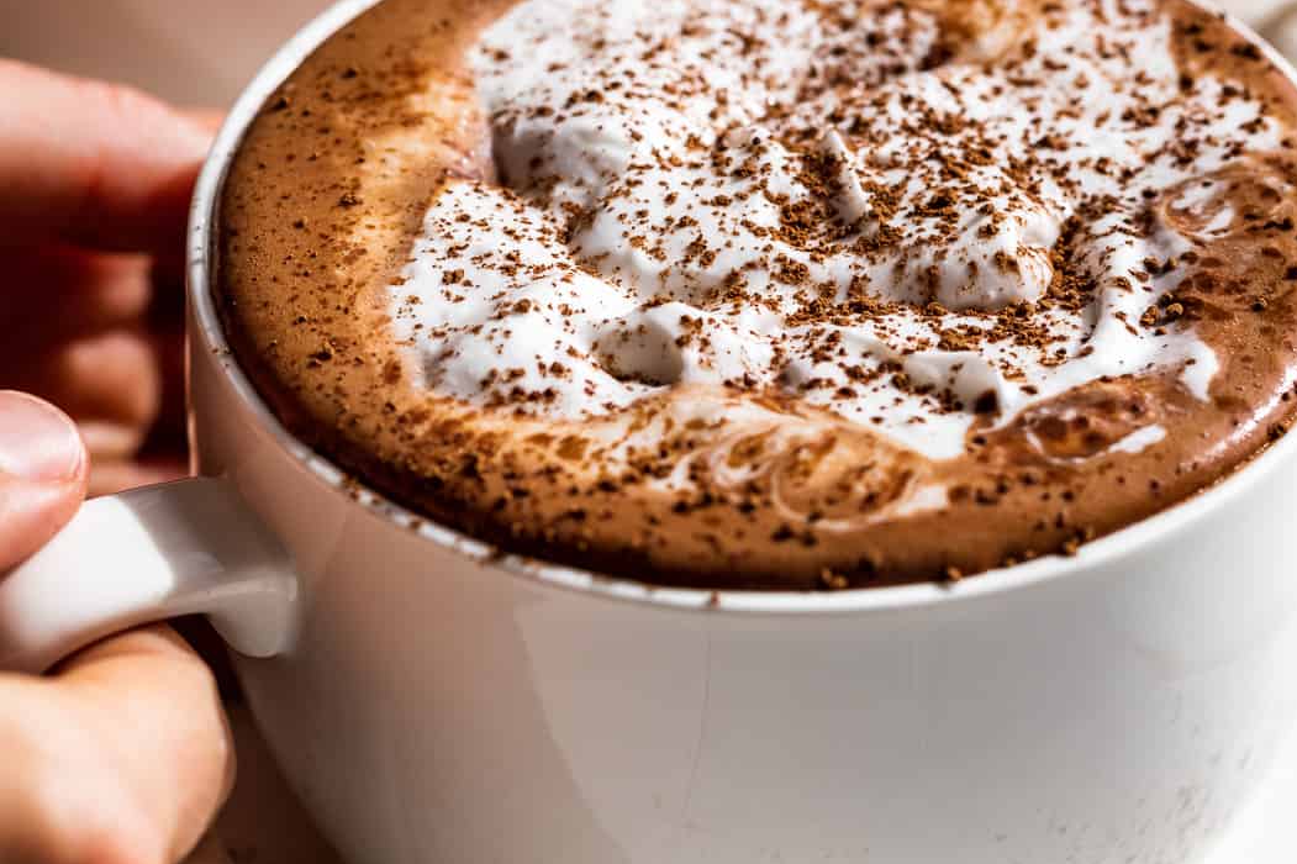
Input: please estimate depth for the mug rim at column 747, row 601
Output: about 31.2 cm
